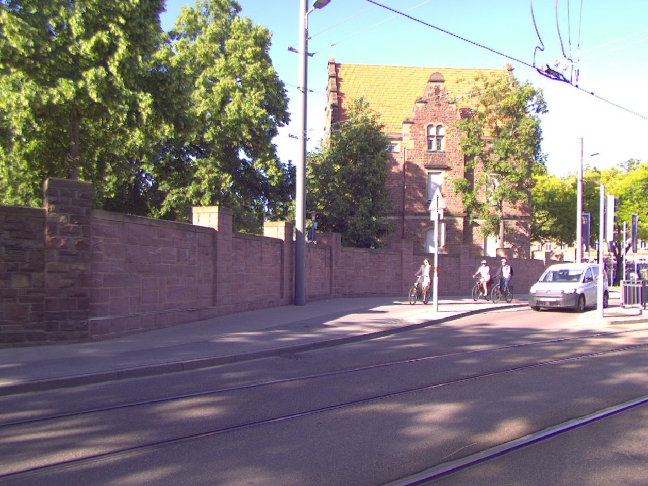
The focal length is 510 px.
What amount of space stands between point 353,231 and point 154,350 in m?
17.9

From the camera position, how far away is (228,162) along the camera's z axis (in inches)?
1305

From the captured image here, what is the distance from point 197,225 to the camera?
40.0ft

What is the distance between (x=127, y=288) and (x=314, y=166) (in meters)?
18.2

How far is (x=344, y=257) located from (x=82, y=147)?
11.1 meters

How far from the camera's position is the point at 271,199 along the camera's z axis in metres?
34.3

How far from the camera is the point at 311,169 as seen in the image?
1078 inches

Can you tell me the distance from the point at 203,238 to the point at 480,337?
689 centimetres

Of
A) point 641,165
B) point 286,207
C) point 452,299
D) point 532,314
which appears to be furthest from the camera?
point 641,165

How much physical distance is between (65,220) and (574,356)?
925 cm

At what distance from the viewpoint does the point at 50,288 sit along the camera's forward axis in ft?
28.2

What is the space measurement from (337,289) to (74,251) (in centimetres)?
1379

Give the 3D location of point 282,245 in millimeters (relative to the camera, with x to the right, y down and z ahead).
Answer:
(-1385, 90, 16633)

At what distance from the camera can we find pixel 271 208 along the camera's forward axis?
3406 centimetres

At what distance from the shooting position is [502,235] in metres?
45.1

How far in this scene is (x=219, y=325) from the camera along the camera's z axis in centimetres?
1084

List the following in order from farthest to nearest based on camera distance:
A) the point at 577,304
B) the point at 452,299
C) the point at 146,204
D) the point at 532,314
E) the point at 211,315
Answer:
the point at 146,204, the point at 452,299, the point at 577,304, the point at 532,314, the point at 211,315

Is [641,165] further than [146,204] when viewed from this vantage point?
Yes

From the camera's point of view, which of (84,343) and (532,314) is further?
(532,314)

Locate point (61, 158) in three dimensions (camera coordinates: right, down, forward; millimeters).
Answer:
(-10629, -3272, 20288)

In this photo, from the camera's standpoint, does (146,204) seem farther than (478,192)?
No

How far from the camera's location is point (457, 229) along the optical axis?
4414cm

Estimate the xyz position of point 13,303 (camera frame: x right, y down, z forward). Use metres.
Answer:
(-5.21, 0.98, 8.29)
